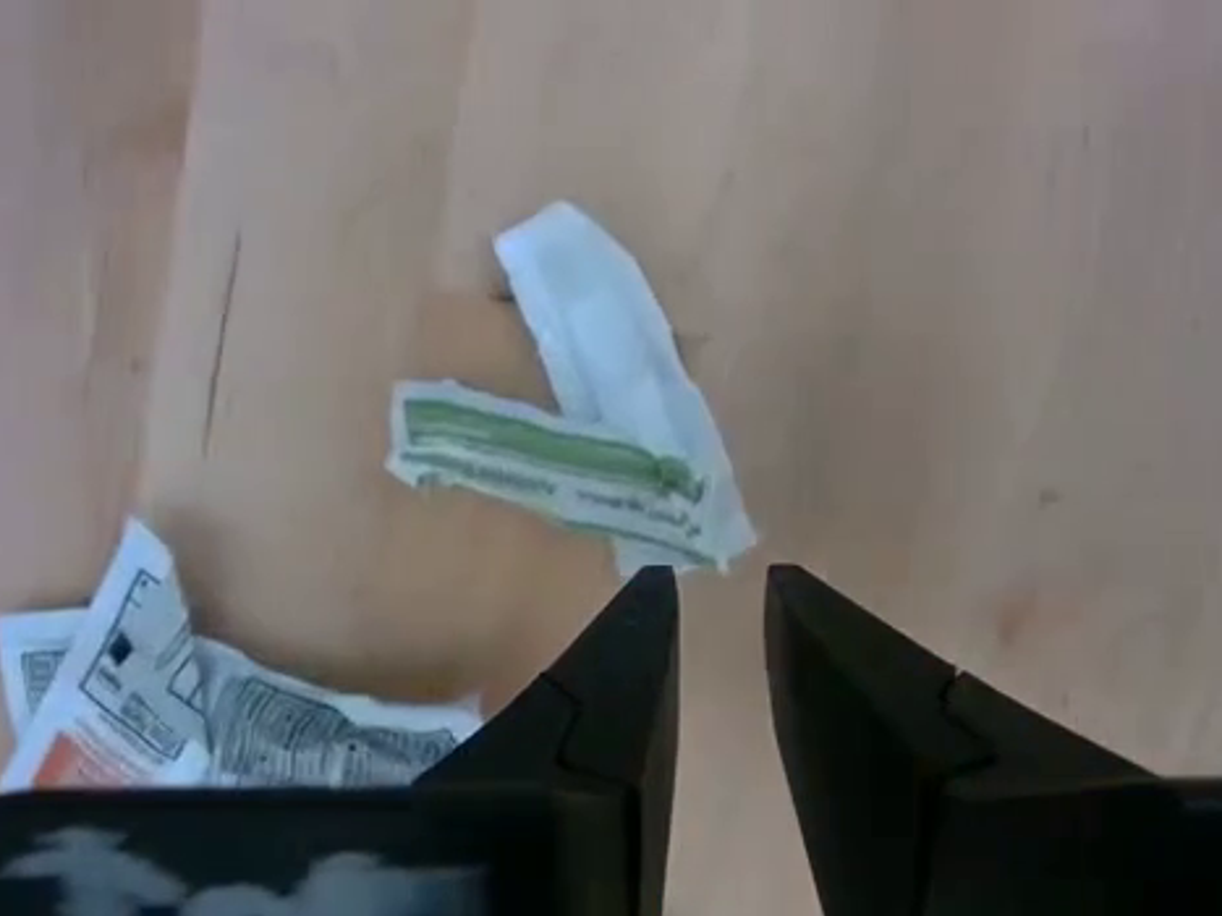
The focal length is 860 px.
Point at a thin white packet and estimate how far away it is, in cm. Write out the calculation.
Pixel: (624, 388)
Endpoints: (570, 418), (682, 366)
Size in pixels = √((682 - 570)² + (418 - 366)²) = 123 px
True size ≈ 1.8 cm
Distance from the camera = focal length × true size / size in pixels = 860 × 1.8 / 123 = 12.6 cm
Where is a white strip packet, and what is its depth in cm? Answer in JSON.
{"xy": [113, 734], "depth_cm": 14.0}
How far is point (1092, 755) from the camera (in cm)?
6.1
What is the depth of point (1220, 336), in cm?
11.7
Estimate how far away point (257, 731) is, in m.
0.136
